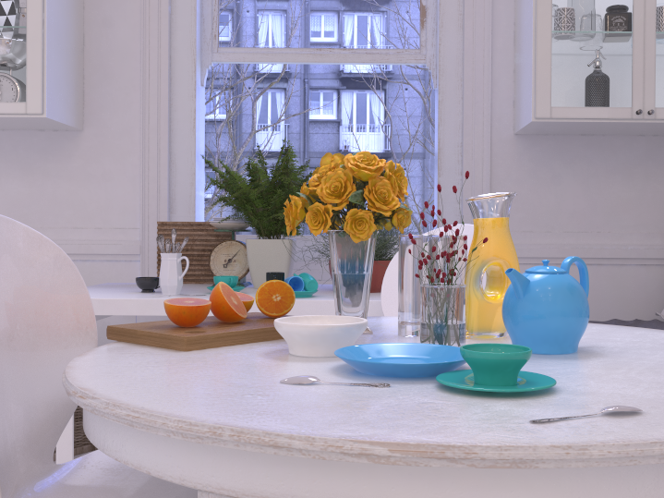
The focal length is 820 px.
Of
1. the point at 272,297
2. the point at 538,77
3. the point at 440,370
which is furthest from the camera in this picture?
the point at 538,77

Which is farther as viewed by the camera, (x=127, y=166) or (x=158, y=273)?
(x=127, y=166)

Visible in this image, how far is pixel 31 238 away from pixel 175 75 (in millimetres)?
2278

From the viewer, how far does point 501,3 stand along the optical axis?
337cm

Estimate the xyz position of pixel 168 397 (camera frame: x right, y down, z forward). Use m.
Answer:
(-0.18, 0.17, 0.94)

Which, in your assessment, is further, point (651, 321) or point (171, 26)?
point (171, 26)

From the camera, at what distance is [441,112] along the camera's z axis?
11.3 feet

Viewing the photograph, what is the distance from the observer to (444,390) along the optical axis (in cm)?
98

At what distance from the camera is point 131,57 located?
136 inches

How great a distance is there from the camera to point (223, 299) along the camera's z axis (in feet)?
4.77

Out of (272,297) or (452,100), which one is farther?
(452,100)

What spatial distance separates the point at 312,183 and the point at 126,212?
2.12 metres

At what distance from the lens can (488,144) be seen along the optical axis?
11.0 ft

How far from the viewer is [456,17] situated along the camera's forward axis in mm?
3419

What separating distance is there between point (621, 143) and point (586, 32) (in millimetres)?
593

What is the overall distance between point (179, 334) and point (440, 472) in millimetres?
664

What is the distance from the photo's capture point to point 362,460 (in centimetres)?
75

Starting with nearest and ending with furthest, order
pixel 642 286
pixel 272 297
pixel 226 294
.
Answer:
pixel 226 294 → pixel 272 297 → pixel 642 286

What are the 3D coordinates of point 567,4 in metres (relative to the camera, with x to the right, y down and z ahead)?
(0.87, -0.90, 2.97)

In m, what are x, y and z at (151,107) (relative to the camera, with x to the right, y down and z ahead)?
(-0.75, -0.59, 3.45)

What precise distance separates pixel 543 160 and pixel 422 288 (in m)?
2.25

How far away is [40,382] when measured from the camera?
4.33 ft

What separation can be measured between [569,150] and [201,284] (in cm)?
160
